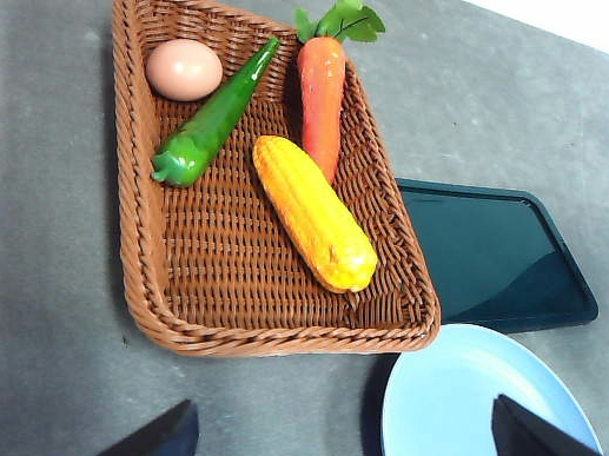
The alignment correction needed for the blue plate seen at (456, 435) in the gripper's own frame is 8 cm to the right and 17 cm down.
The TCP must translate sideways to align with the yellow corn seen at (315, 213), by 2 cm to the left.
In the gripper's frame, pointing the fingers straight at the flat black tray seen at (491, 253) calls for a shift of 14 cm to the right and 9 cm down.
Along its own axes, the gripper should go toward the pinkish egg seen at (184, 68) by 12 cm to the left and 8 cm up.
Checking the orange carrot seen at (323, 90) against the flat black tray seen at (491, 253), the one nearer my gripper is the orange carrot.
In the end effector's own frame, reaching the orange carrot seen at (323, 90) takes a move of 2 cm to the left, 7 cm up and 35 cm forward.
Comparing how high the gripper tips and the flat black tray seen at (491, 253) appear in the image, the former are lower.
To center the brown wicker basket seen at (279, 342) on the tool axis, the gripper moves 4 cm to the left and 6 cm down.
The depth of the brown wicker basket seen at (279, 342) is 29 cm.
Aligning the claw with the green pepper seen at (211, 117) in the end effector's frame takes 10 cm to the left and 5 cm up.
